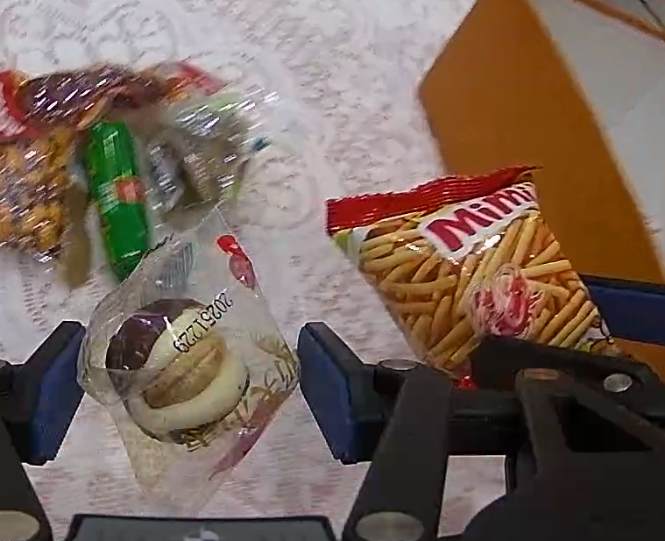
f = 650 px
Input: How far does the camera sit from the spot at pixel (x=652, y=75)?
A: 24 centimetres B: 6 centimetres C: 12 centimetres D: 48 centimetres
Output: D
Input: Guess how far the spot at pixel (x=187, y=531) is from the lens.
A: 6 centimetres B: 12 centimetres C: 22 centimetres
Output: A
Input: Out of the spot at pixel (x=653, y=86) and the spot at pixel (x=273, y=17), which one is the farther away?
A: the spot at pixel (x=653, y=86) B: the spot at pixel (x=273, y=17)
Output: A
